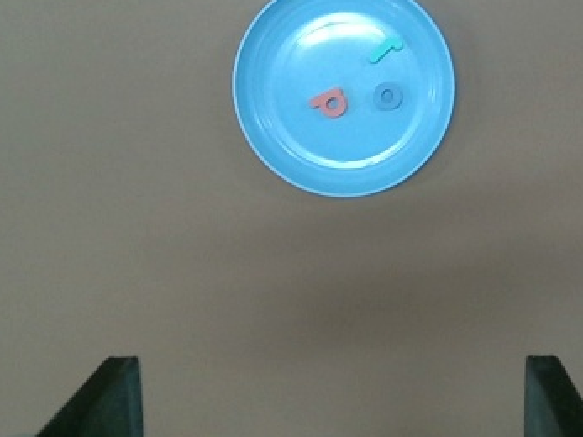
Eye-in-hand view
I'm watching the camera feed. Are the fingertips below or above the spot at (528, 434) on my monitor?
above
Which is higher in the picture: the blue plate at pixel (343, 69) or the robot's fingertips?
the blue plate at pixel (343, 69)
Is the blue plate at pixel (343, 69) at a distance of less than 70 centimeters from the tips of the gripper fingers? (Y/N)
Y
